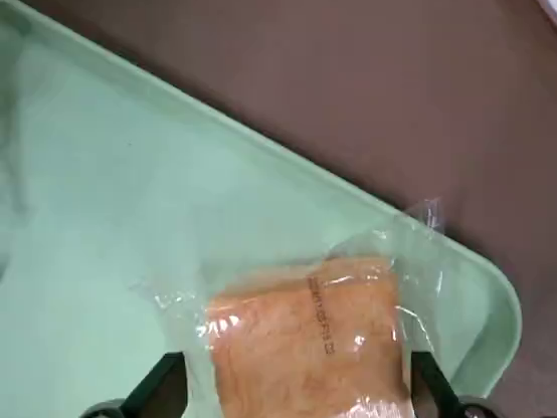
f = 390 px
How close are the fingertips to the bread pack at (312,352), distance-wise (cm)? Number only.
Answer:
1.2
